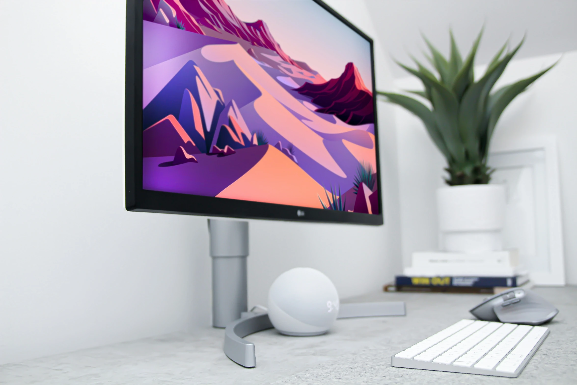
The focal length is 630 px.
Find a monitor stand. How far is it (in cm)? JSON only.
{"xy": [236, 292], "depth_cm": 81.5}
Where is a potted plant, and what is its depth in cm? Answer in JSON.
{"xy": [465, 139], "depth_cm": 122.5}
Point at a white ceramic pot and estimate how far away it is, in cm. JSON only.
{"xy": [471, 217], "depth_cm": 119.4}
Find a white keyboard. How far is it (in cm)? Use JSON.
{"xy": [475, 349], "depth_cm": 63.9}
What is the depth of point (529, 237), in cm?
131.1
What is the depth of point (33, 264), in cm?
69.8
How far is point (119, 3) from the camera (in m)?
0.81
